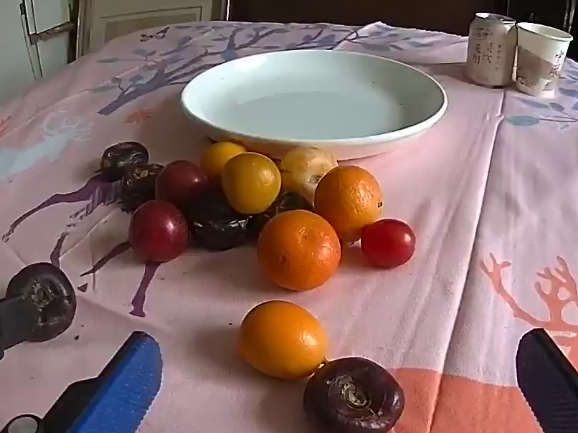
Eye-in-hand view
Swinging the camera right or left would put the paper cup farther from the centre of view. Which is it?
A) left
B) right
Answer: A) left
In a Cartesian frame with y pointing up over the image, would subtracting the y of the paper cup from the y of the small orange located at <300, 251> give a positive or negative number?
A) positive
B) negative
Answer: B) negative
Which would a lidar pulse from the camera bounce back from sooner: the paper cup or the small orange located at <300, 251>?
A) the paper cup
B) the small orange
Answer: B) the small orange
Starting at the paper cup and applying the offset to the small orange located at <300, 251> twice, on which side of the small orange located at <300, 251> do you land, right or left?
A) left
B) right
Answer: A) left
